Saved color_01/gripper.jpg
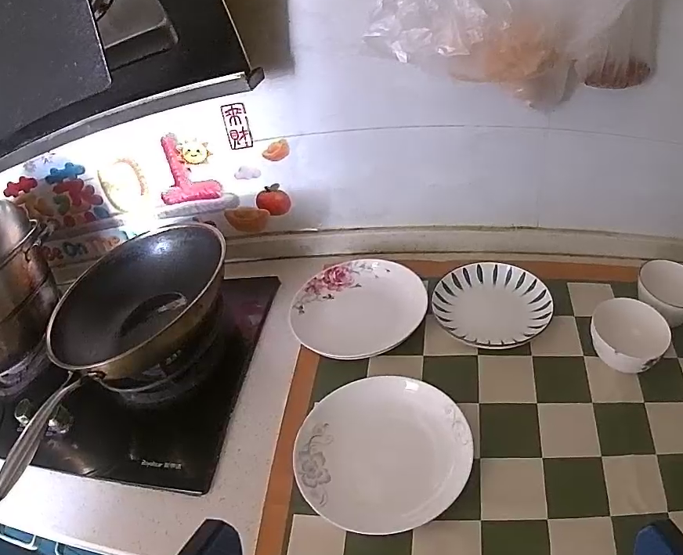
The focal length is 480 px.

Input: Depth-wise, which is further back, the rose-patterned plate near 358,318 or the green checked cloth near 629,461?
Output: The rose-patterned plate.
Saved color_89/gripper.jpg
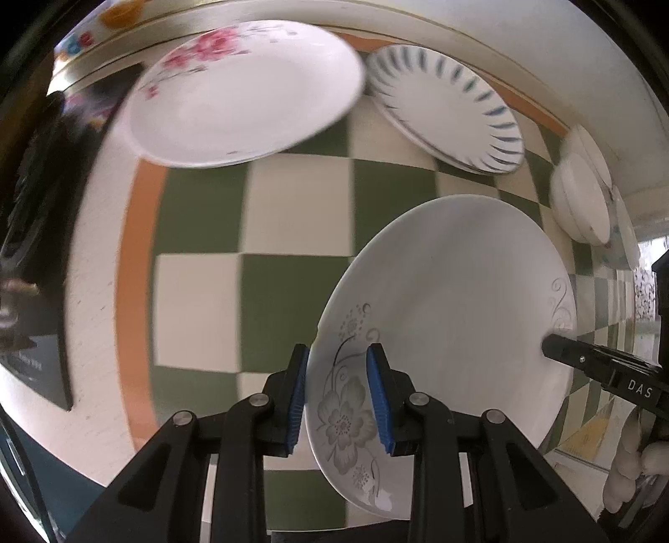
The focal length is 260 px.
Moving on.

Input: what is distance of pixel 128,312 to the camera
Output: 158 mm.
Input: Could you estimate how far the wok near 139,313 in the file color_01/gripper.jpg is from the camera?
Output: 764 mm.
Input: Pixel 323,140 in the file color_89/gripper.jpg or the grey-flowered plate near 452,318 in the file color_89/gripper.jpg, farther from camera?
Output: Pixel 323,140 in the file color_89/gripper.jpg.
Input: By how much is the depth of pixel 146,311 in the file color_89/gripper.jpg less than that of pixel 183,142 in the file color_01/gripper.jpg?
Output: 621 mm.
